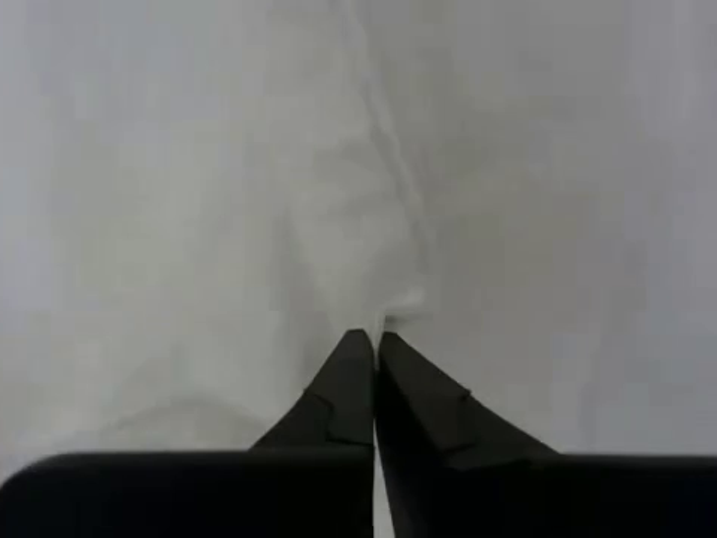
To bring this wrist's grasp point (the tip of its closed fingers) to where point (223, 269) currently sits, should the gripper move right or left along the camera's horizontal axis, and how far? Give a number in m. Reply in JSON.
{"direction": "left", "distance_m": 0.050}

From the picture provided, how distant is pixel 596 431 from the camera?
5.81 inches

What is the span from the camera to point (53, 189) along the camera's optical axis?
16.1cm

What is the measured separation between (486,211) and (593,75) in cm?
4.9

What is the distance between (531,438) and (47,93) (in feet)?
0.587

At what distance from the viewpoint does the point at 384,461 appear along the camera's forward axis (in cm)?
9.5

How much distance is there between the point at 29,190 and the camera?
0.530ft

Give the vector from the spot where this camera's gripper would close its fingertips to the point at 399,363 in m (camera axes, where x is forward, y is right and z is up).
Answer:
(-0.022, 0.001, 0.003)

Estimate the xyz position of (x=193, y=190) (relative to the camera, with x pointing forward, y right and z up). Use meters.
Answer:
(0.156, -0.054, 0.025)

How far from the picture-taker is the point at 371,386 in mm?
79

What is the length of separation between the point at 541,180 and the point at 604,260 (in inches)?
1.18

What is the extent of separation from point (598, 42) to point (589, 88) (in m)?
0.013

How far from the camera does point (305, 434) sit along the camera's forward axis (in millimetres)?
62

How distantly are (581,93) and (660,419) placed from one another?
0.099 meters

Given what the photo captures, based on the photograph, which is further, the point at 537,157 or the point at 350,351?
the point at 537,157

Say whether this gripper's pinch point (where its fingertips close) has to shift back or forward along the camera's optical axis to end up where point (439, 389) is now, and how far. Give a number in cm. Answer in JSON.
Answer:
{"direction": "back", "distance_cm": 3.3}

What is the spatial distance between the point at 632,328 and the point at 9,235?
206 mm

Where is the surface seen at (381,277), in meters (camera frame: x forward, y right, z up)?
(0.151, 0.007, -0.003)

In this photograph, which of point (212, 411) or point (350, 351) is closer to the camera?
point (350, 351)

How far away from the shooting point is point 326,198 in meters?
0.151

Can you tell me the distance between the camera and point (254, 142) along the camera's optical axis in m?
0.153

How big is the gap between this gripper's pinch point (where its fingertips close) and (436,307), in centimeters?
4.5

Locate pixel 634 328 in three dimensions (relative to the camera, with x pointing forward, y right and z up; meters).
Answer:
(0.145, 0.081, -0.017)

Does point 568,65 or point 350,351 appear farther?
point 568,65

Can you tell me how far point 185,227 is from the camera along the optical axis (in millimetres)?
157
